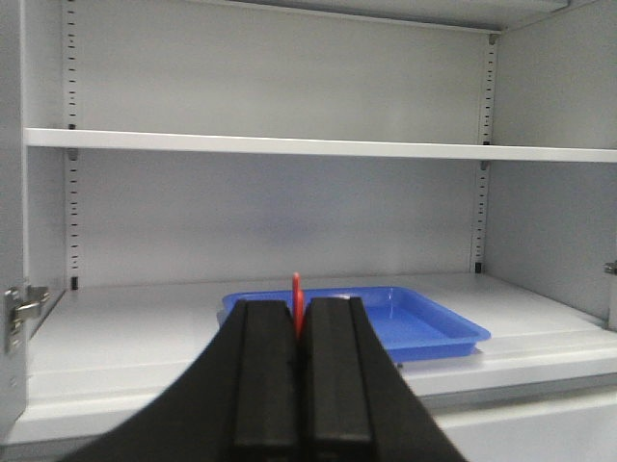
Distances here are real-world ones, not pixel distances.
For the log: distance between pixel x=199, y=118 and pixel x=382, y=196?

16.4 inches.

What's the camera depth reading for pixel x=96, y=26?

33.7 inches.

Hey, which is nearer the camera, pixel x=245, y=364 or pixel x=382, y=196?

Pixel x=245, y=364.

What's the z-distance of pixel x=199, y=118 from the camera?

36.3 inches.

Say how far pixel x=84, y=241 is from pixel x=158, y=329.

11.6 inches.

how far is it pixel x=103, y=118 to pixel x=245, y=364

34.9 inches.

camera distance: pixel x=103, y=118 less than pixel x=158, y=329? (yes/no)

No.

